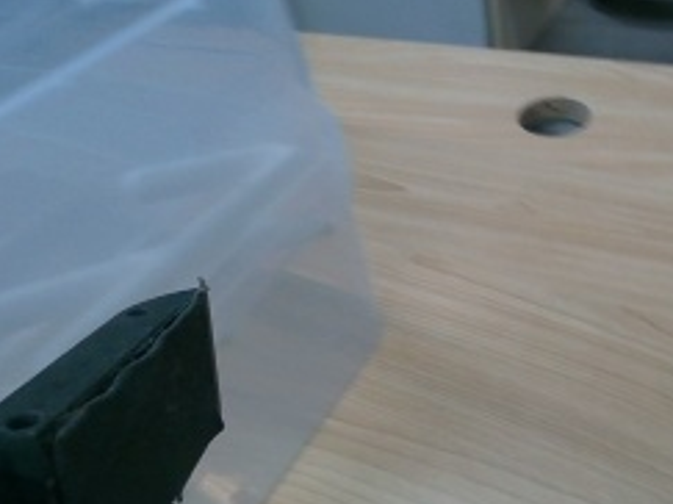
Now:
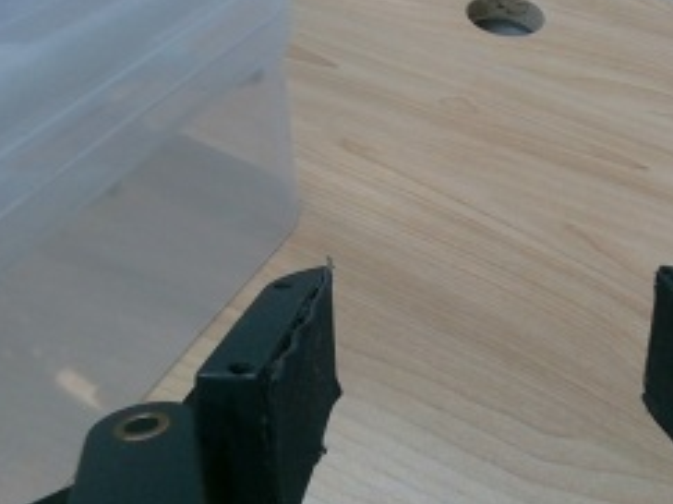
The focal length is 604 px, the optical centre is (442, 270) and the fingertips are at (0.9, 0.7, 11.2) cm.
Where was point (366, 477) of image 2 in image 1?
out of view
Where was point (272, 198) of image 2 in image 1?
[353, 319]
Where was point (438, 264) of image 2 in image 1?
[508, 360]
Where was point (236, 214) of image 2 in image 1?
[323, 339]
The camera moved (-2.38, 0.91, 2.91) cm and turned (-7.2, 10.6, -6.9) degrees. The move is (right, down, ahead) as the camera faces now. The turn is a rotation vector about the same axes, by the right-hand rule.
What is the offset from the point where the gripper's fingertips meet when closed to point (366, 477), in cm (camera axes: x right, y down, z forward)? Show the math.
In image 1: out of view, so can't triangulate
Estimated depth ≈ 19.9 cm
Right of the camera = (x - centre x) · depth / focal length = (366 - 442) · 19.9 / 604 = -2.5 cm
Down from the camera = (y - centre y) · depth / focal length = (477 - 270) · 19.9 / 604 = 6.8 cm
Offset = (right, down, depth) - fingertips = (-2.5, 6.8, 19.9) - (0.9, 0.7, 11.2) = (-3.4, 6.1, 8.7) cm
Would closing now pinch that exact spot? no
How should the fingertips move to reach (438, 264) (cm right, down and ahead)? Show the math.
In image 1: (508, 360)
Lens distortion: small
Without the rotation = (508, 360) rotated by (7.2, -10.6, 6.9) degrees = (389, 284)
Shift in x = 389 - 438 = -49 px
Pixels from centre = 389 - 442 = -53 px
Depth = (focal length · move right - pixels from centre · move ahead) / shift = (604 · (-2.38) - (-53) · 2.91) / (-49) = (-1437.52 - (-154.23)) / (-49) = -1283.29 / (-49) = 26.2 cm
Right of the camera = (x - centre x) · depth / focal length = (438 - 442) · 26.2 / 604 = -0.2 cm
Down from the camera = (y - centre y) · depth / focal length = (264 - 270) · 26.2 / 604 = -0.3 cm
Offset = (right, down, depth) - fingertips = (-0.2, -0.3, 26.2) - (0.9, 0.7, 11.2) = (-1.1, -1.0, 15.0) cm
Would closing now pinch that exact spot? no
